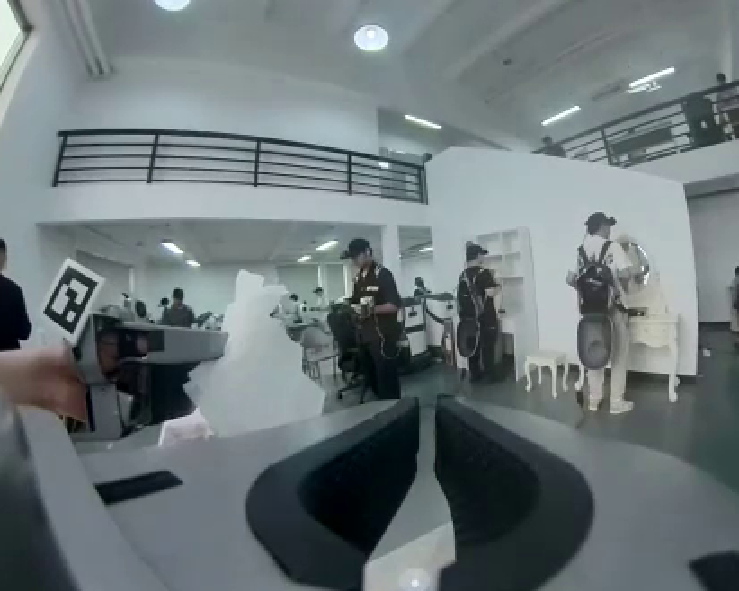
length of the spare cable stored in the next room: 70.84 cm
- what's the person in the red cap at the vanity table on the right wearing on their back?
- the cap is actually dark, not red, and they're wearing a dark backpack.
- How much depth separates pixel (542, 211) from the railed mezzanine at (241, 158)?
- 0.80 metres
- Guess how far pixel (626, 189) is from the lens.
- 1.89 metres
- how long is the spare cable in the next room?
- 70.84 cm
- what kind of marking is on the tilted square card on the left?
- a blocky black and white marker pattern
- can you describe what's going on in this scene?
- it's a big white indoor space with upper levels behind dark railings, seen past a pair of black gripper jaws. several people are standing around, some wearing caps and backpacks, and others are further back in a work area. there's white furniture on the right and a pale, blank-looking shape left of the middle.
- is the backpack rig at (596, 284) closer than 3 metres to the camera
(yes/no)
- Yes
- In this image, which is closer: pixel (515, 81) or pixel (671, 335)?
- Pixel (671, 335)
